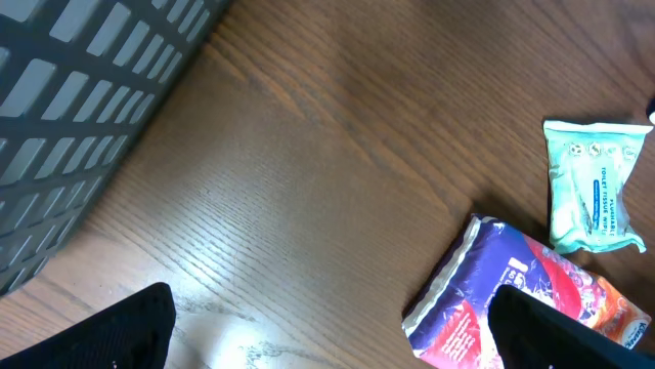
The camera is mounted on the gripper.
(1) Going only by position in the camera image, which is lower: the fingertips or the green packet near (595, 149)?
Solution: The fingertips are lower in the camera image.
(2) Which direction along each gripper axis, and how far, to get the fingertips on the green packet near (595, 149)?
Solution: The gripper should go 24.5 centimetres to the right, 3.1 centimetres down and 21.6 centimetres forward.
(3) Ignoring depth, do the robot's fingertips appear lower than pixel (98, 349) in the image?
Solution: No.
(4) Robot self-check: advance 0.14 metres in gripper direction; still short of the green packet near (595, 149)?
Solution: yes
